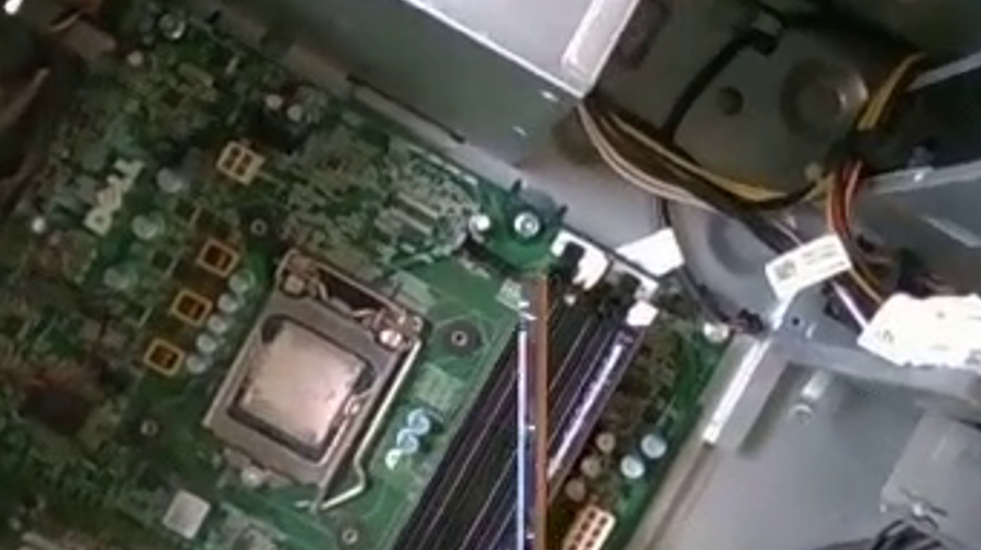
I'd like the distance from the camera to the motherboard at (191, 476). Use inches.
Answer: approx. 15 in
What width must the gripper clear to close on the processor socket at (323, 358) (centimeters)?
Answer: approx. 5 cm
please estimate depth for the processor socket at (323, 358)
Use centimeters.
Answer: approx. 37 cm
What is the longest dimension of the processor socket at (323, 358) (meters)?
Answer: approx. 0.07 m
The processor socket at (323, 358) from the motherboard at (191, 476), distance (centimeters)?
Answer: approx. 6 cm
